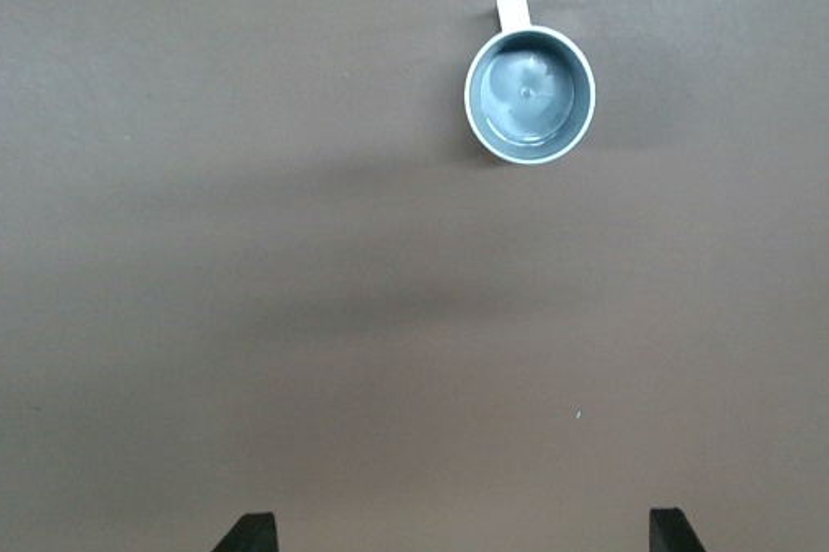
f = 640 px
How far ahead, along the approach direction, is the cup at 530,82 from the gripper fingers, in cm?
33.5 centimetres ahead.
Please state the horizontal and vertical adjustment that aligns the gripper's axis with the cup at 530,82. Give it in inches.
Shift 1.2 inches right and 7.0 inches up.
